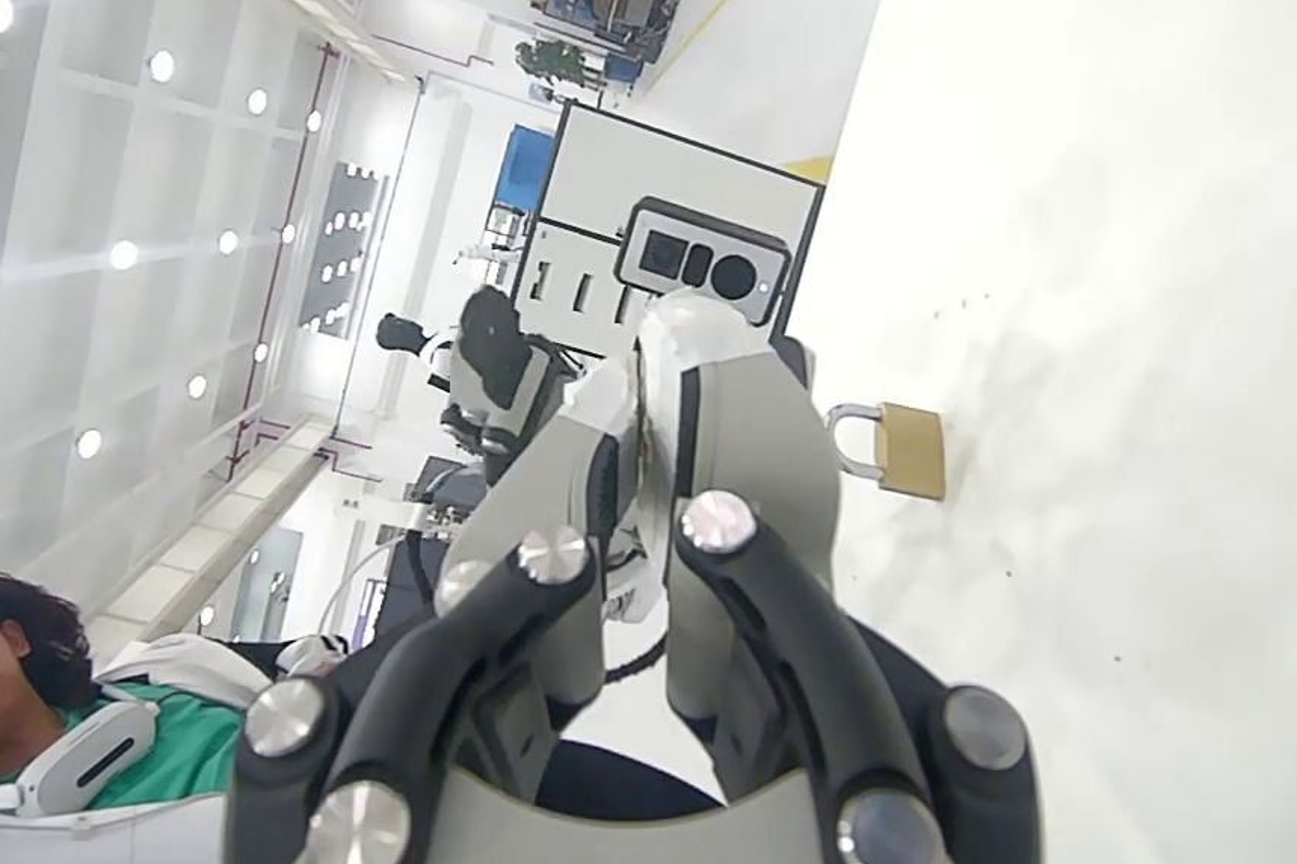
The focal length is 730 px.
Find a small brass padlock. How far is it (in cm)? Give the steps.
Position in the image: (906, 464)
Endpoints: (885, 404), (885, 488)
Size in pixels = 488 - 404 = 84 px
Actual size ~ 4.2 cm
Distance from the camera = focal length * actual size / size in pixels = 730 * 4.2 / 84 = 36.5 cm
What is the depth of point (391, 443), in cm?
628.8
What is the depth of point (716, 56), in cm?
453.6
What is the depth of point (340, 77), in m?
6.434
